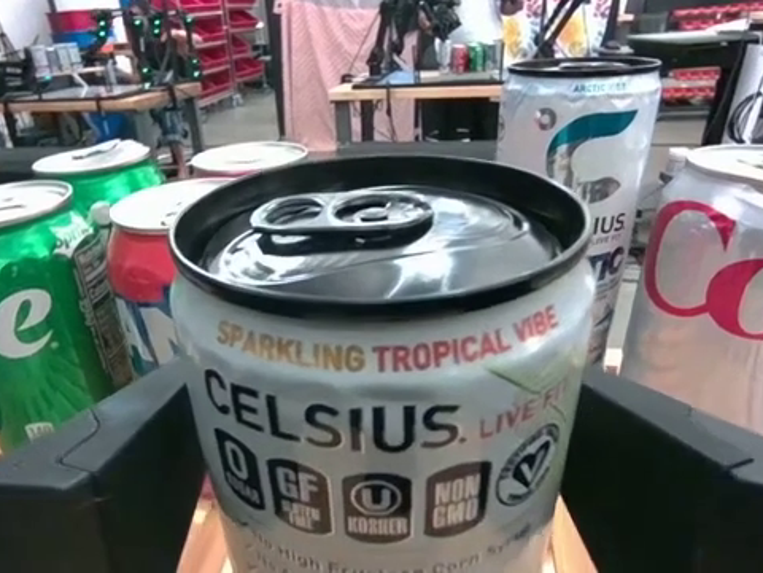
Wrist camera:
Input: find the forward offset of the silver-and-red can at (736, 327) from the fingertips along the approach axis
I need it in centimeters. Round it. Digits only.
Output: 7
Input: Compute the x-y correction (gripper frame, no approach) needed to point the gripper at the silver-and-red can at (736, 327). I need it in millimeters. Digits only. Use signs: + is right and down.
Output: [129, 21]
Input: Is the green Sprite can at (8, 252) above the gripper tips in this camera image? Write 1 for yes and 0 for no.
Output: 1
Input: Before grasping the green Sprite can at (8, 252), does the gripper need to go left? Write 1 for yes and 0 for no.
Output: 1
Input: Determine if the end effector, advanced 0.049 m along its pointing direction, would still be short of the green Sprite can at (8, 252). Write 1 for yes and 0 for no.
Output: 1
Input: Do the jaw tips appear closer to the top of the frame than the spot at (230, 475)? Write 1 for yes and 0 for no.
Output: 1
